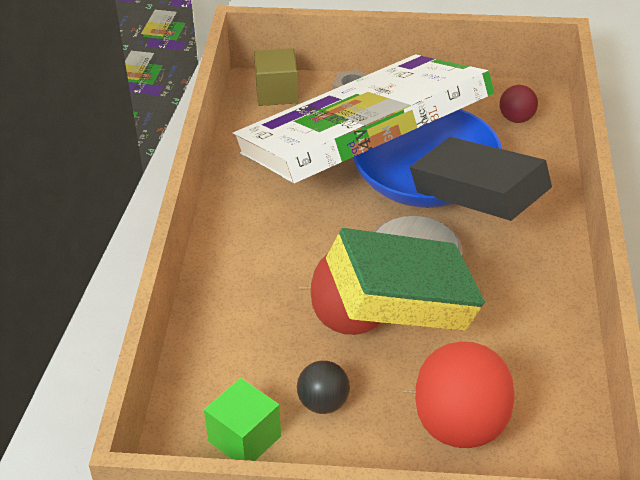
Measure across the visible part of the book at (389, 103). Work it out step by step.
Physical size ≈ 23.2 cm
Endpoints: (254, 161), (474, 67)
Size in the image = √((474 - 254)² + (161 - 67)²) = 239 px
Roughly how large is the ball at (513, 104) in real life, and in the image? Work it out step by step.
Physical size ≈ 3.9 cm
Endpoints: (499, 104), (537, 104)
Size in the image = 537 - 499 = 38 px
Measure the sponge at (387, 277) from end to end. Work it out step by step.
Physical size ≈ 11.7 cm
Endpoints: (331, 272), (476, 286)
Size in the image = √((476 - 331)² + (286 - 272)²) = 146 px
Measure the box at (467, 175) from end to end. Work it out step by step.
Physical size ≈ 12.4 cm
Endpoints: (415, 163), (543, 193)
Size in the image = √((543 - 415)² + (193 - 163)²) = 131 px
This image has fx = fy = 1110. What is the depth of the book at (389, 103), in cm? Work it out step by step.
Depth = focal length · physical size / size in the image = 1110 · 23.2 / 239 = 107.7 cm
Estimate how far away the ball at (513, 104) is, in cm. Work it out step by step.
Depth = focal length · physical size / size in the image = 1110 · 3.9 / 38 = 113.9 cm
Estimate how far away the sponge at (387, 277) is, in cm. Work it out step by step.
Depth = focal length · physical size / size in the image = 1110 · 11.7 / 146 = 89.0 cm
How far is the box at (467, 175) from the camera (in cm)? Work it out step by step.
Depth = focal length · physical size / size in the image = 1110 · 12.4 / 131 = 105.1 cm
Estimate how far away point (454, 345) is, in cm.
85.5
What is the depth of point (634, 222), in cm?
106.6
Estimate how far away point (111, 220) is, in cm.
199.6
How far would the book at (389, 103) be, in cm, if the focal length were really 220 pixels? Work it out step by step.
Depth = focal length · physical size / size in the image = 220 · 23.2 / 239 = 21.4 cm
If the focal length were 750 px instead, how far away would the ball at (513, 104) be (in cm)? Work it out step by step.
Depth = focal length · physical size / size in the image = 750 · 3.9 / 38 = 77.0 cm
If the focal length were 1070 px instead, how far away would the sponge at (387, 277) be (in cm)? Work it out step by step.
Depth = focal length · physical size / size in the image = 1070 · 11.7 / 146 = 85.7 cm
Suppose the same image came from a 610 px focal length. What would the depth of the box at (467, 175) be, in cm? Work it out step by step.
Depth = focal length · physical size / size in the image = 610 · 12.4 / 131 = 57.7 cm
